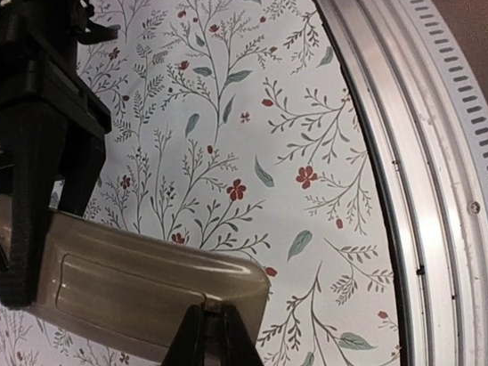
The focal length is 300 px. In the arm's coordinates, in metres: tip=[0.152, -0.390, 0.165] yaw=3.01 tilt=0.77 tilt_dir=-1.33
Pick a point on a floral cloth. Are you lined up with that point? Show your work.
Floral cloth: at (237, 152)
Spot straight below the gripper: (214, 318)
Error right in the picture ≈ -0.034 m, after correcting for the viewing angle (in raw pixels, the point is right of the landing spot)
Error up in the picture ≈ 0.110 m
Picture right, in the arm's axes = (cos(yaw), sin(yaw)) = (cos(3.01), sin(3.01)) = (-0.991, 0.131)
Picture up, in the arm's axes = (-sin(yaw), cos(yaw)) = (-0.131, -0.991)
Move = error right · picture right + error up · picture up = -0.034 · (-0.991, 0.131) + 0.110 · (-0.131, -0.991) = (0.019, -0.113) m
New position = tip + move = (0.152, -0.390) + (0.019, -0.113) = (0.171, -0.503) m
Length of the move = √(0.019² + (-0.113)²) = 0.115 m
Lined up (within 0.02 m)? 0.115 ≥ 0.02, so no
